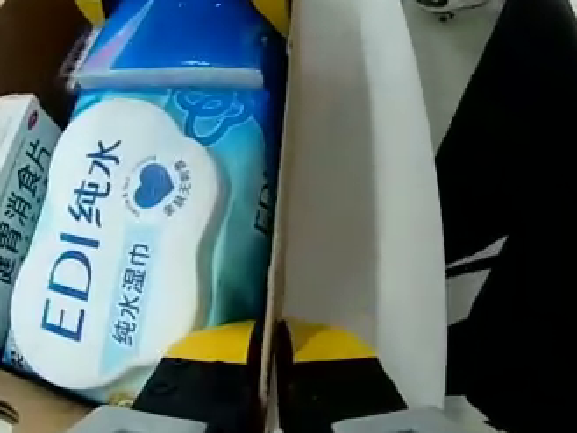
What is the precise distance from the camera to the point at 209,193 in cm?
11.9

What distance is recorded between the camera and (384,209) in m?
0.178

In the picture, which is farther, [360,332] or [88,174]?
[360,332]

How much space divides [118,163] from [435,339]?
0.501 feet

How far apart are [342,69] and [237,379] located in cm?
18.4

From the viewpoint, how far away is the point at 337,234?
6.91 inches

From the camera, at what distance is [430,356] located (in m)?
0.153

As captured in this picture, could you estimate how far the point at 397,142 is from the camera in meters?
0.189

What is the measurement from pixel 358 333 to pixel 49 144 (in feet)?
0.557

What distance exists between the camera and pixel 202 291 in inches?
4.37

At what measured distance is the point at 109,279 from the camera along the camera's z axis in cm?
10.9

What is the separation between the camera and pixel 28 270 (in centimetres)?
11.1

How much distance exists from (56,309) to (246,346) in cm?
6.8

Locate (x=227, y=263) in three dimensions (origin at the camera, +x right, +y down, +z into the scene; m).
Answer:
(-0.020, 0.016, 0.121)

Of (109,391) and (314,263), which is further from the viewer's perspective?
(314,263)

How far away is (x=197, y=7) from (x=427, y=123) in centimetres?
13.6

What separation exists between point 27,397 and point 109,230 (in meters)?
0.069

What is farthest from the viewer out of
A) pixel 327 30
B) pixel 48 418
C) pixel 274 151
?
pixel 327 30

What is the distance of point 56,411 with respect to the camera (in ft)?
0.302

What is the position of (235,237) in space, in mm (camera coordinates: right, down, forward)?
(-18, 7, 124)

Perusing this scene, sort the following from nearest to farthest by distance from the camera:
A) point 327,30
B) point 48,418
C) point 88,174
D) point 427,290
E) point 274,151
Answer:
point 48,418
point 88,174
point 274,151
point 427,290
point 327,30

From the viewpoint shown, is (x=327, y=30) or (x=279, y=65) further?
(x=327, y=30)

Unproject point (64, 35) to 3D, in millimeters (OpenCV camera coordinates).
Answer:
(-139, -108, 179)
